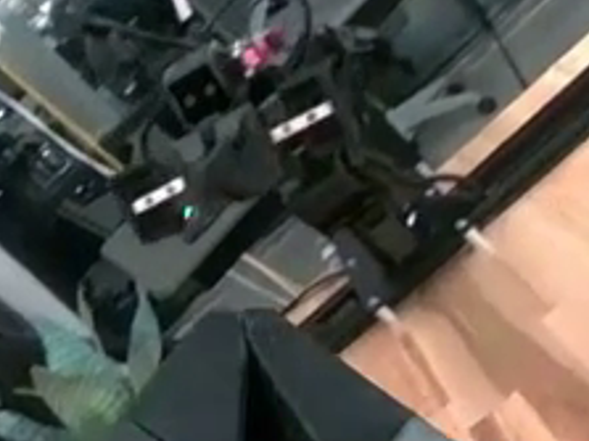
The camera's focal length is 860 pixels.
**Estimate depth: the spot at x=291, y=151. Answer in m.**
Roughly 0.656 m.

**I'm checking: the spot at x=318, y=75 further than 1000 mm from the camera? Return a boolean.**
False

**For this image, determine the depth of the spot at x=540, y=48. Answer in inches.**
134.5 in.

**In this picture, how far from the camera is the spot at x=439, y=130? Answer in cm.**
The spot at x=439, y=130 sits about 351.3 cm away.

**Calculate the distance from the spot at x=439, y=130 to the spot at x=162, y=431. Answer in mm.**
Looks like 3508 mm.

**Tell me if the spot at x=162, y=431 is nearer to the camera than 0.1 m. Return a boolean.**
True

